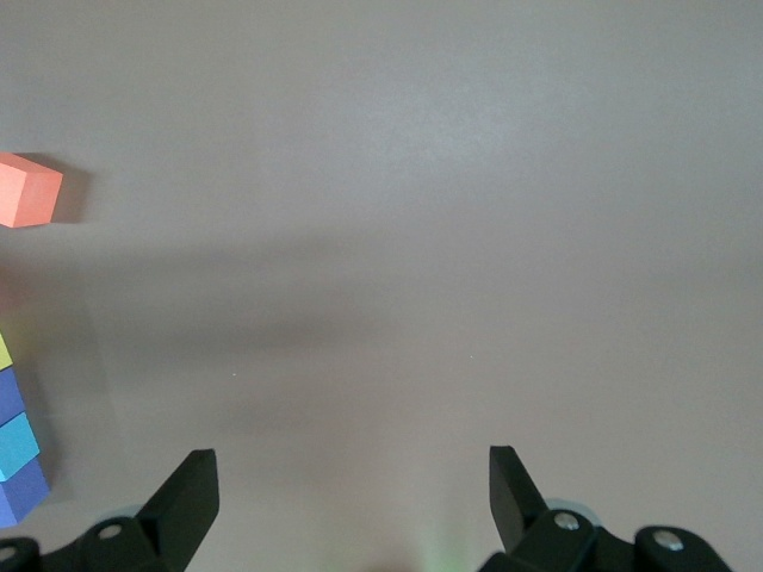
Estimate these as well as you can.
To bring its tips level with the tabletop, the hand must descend 413 millimetres.
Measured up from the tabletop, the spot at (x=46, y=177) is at 27 millimetres.
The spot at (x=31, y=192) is 46 millimetres above the tabletop.
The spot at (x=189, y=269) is 0 millimetres above the tabletop.
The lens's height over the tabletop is 559 millimetres.
